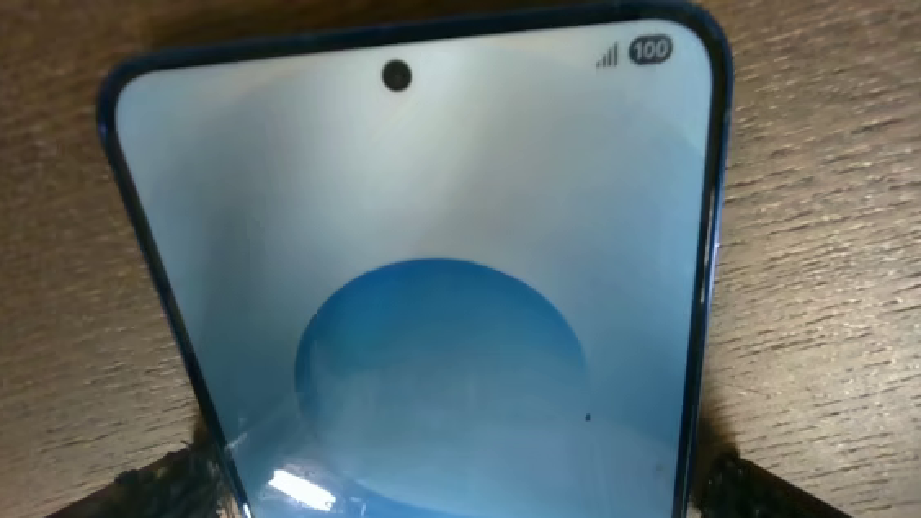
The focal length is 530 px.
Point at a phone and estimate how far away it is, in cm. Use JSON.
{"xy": [420, 193], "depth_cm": 7.0}
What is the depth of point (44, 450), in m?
0.10
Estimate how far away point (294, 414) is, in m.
0.09
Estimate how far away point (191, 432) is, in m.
0.09
